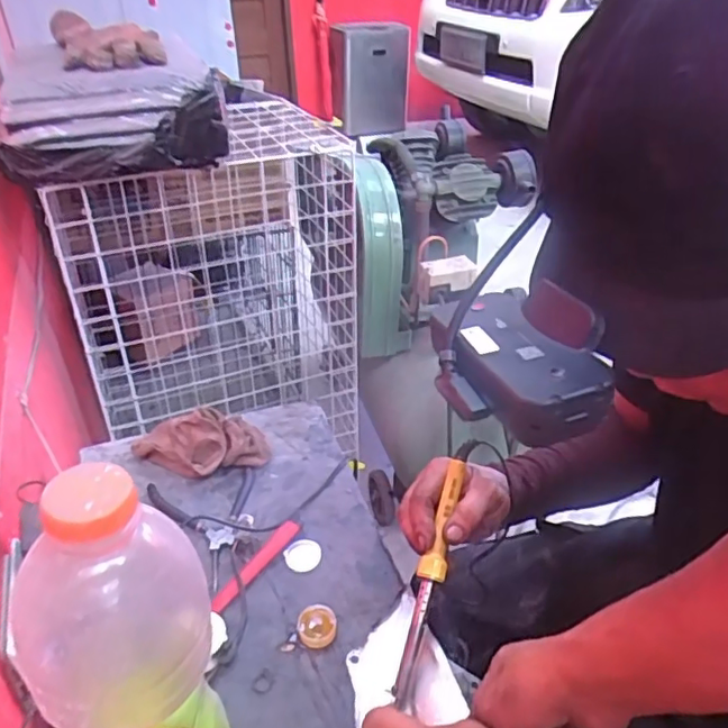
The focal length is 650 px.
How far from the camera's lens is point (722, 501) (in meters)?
0.735

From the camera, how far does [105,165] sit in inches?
32.58

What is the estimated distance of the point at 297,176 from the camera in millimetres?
1269

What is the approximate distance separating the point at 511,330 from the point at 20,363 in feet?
2.160

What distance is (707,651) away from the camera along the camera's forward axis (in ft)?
1.063

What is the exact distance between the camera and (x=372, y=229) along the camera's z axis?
3.851ft

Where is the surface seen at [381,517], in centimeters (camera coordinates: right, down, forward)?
(4.0, 34.8, 147.5)

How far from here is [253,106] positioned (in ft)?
3.969

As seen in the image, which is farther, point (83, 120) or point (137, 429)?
point (137, 429)

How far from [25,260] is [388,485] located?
0.862m

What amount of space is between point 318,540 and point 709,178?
0.499 metres

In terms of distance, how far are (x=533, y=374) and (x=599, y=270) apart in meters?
0.054

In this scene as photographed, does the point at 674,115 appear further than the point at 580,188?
No

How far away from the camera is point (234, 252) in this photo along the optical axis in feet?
4.525

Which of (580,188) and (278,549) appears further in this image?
(278,549)

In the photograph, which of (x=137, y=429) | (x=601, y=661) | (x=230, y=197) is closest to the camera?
(x=601, y=661)

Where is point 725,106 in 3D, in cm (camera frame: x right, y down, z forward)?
(13.2, -9.4, 23.8)

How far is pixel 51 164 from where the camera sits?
2.670 ft

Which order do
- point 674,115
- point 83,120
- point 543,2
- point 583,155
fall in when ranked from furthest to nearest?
point 543,2 → point 83,120 → point 583,155 → point 674,115

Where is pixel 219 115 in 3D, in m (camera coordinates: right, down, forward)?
(-0.190, -0.328, 0.856)

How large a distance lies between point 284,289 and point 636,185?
1253 millimetres

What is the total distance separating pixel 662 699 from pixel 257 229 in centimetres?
118.9

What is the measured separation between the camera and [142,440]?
74.8cm
